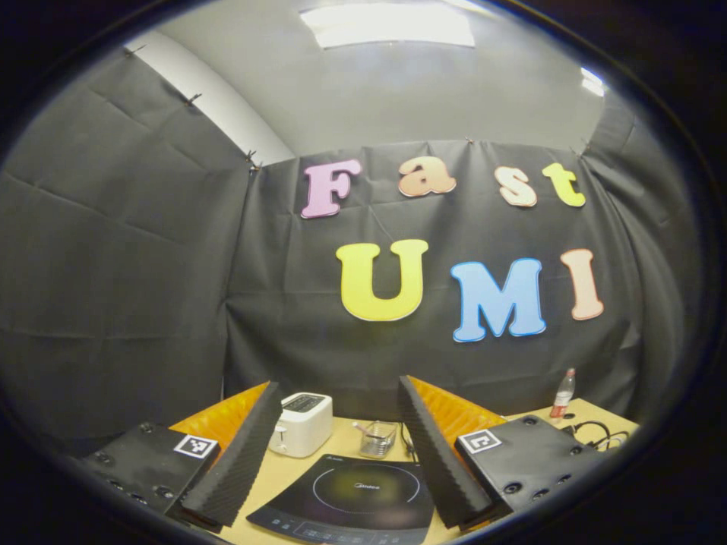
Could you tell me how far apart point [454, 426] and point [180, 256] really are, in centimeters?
Around 97.5 centimeters.
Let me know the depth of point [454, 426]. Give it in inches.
Its depth is about 3.3 inches.
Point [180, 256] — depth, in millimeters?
It's about 720 millimeters away.
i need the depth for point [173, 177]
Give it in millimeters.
It's about 664 millimeters away.
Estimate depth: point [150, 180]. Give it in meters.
I'd say 0.548 meters.
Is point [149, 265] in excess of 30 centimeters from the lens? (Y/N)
Y
